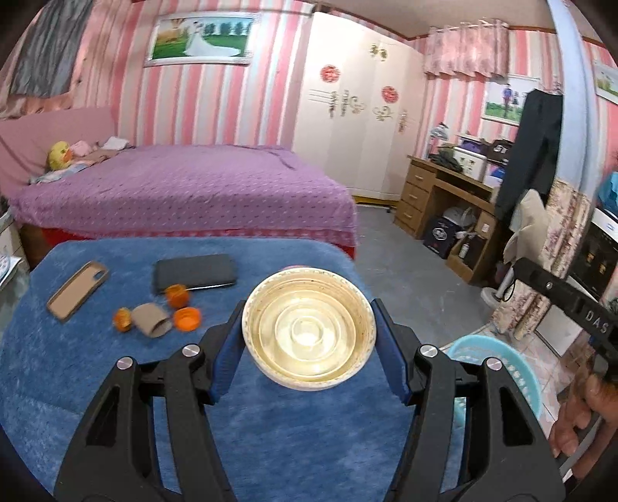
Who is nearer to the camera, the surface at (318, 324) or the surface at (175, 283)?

surface at (318, 324)

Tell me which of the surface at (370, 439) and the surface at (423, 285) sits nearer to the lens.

surface at (370, 439)

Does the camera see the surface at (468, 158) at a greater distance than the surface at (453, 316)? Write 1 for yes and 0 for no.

1

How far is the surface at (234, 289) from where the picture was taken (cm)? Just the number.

38.8

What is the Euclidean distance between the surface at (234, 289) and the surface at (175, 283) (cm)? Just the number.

10.3

